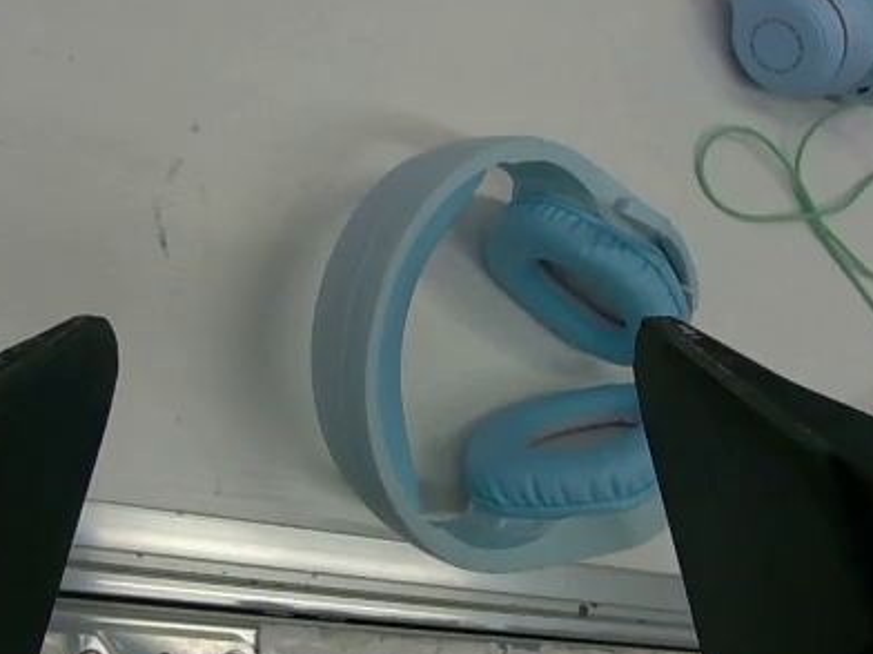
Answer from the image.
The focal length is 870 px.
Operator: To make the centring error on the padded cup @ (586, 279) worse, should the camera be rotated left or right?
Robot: left
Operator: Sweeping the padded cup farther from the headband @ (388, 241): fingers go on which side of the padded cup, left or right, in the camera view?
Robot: left
